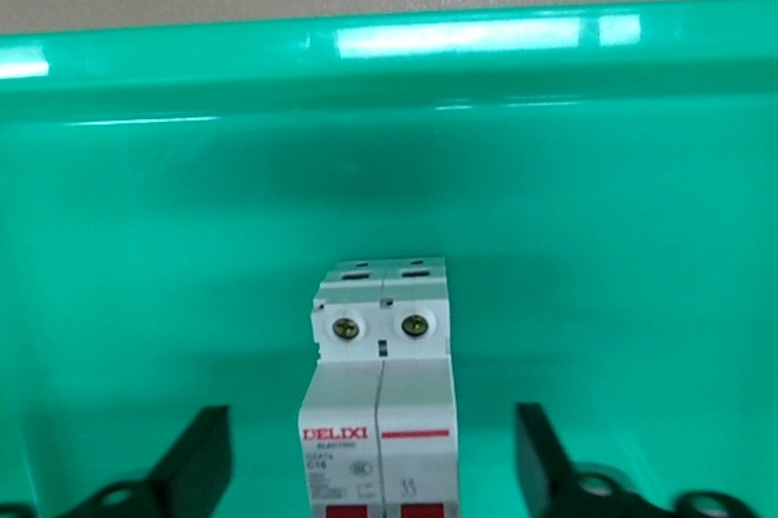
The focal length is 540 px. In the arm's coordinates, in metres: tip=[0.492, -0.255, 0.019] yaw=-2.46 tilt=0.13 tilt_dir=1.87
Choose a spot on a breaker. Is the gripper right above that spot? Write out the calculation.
Breaker: pixel (378, 414)
Going straight down, the gripper lands at: (372, 418)
Offset right in the image: about 0.006 m
Offset up in the image: about 0.027 m
Image right, in the arm's axes = (cos(yaw), sin(yaw)) = (cos(-2.46), sin(-2.46)) = (-0.777, -0.630)
Image up, in the arm's axes = (-sin(yaw), cos(yaw)) = (0.630, -0.777)
Move = offset right * image right + offset up * image up = 0.006 * (-0.777, -0.630) + 0.027 * (0.630, -0.777) = (0.012, -0.025) m
New position = tip + move = (0.492, -0.255) + (0.012, -0.025) = (0.504, -0.280) m
Distance to move = sqrt(0.012^2 + (-0.025)^2) = 0.028 m
Lined up (within 0.02 m)? 0.028 >= 0.02, so no
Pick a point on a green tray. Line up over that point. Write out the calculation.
Green tray: pixel (620, 172)
Going straight down, the gripper lands at: (372, 418)
Offset right in the image: about 0.078 m
Offset up in the image: about 0.072 m
Image right, in the arm's axes = (cos(yaw), sin(yaw)) = (cos(-2.46), sin(-2.46)) = (-0.777, -0.630)
Image up, in the arm's axes = (-sin(yaw), cos(yaw)) = (0.630, -0.777)
Move = offset right * image right + offset up * image up = 0.078 * (-0.777, -0.630) + 0.072 * (0.630, -0.777) = (-0.015, -0.105) m
New position = tip + move = (0.492, -0.255) + (-0.015, -0.105) = (0.477, -0.360) m
Distance to move = sqrt((-0.015)^2 + (-0.105)^2) = 0.106 m
Already lined up (within 0.02 m)? 0.106 >= 0.02, so no
